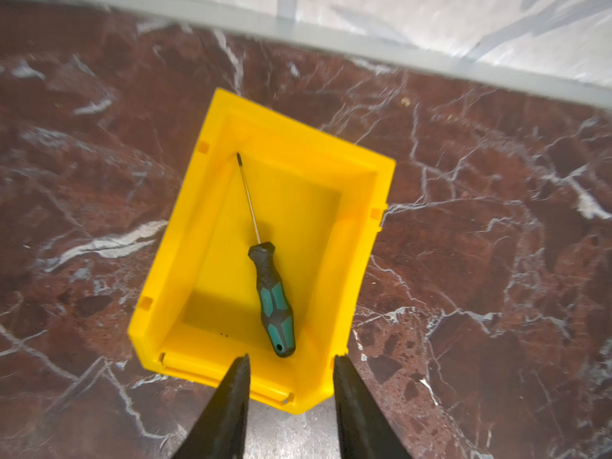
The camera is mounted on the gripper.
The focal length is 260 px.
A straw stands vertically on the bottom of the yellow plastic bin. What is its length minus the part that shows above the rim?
0.075 metres.

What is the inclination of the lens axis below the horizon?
80°.

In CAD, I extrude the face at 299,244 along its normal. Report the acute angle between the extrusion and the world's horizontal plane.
90°.

